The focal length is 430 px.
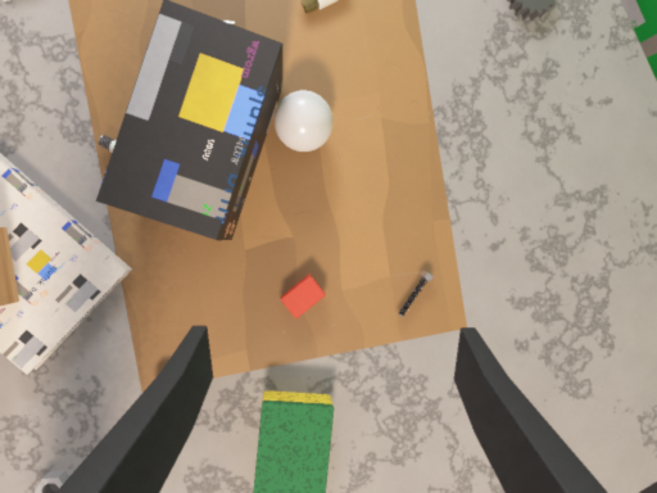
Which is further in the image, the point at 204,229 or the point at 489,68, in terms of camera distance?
the point at 489,68

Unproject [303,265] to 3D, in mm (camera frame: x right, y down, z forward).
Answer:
(-26, 19, 451)

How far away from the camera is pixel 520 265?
476 mm

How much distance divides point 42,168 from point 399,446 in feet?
1.516

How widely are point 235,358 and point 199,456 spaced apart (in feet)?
0.350

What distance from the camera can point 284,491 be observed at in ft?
1.383

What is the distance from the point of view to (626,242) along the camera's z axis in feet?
1.601

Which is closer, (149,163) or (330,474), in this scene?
(149,163)

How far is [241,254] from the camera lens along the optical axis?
44.4cm

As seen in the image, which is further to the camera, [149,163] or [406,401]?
[406,401]

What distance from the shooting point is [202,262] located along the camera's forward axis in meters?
0.440

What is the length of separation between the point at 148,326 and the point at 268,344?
0.401 ft

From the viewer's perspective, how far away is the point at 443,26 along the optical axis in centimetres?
46.1

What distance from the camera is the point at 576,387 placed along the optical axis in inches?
19.11

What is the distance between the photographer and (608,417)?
19.30 inches

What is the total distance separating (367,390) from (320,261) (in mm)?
148

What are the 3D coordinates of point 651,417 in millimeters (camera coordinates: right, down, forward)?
(370, 196, 496)
